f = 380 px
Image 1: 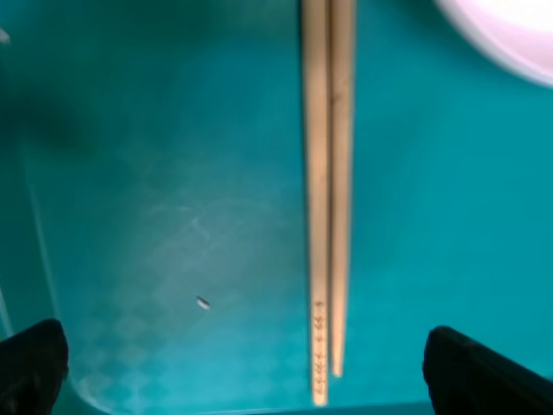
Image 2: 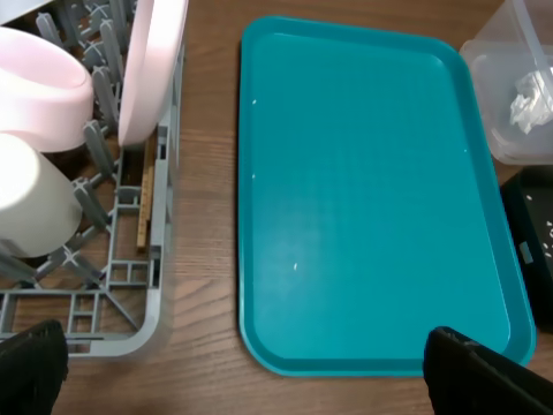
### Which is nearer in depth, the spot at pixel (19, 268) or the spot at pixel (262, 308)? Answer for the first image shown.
The spot at pixel (19, 268).

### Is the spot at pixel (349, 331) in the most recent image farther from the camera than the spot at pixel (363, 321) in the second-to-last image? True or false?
True.

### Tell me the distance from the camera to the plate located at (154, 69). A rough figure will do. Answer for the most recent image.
9 inches.

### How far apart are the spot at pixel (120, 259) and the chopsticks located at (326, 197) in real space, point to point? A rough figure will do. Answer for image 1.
3 inches.

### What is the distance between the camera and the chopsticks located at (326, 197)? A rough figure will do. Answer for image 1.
6 inches.

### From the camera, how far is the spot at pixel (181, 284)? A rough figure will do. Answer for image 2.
13 inches.

